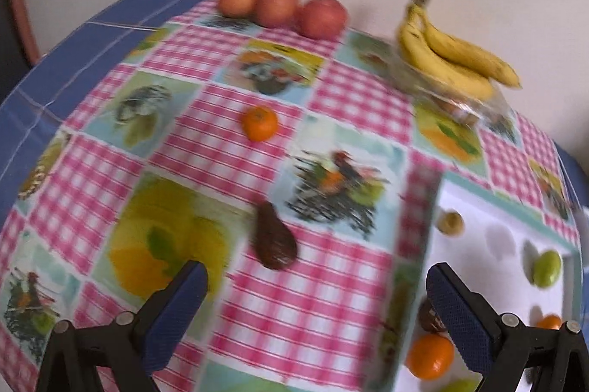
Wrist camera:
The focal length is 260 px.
the dark avocado at (274, 241) ↔ the tabletop at (95, 124) distance: 25.7 centimetres.
farther from lens, the tabletop at (95, 124) or the dark avocado at (274, 241): The tabletop.
the dark avocado at (274, 241) breadth: 3.1 centimetres.
max dimension of the dark avocado at (274, 241): 4.6 centimetres.
the tray at (503, 221) depth estimate: 25.4 centimetres.
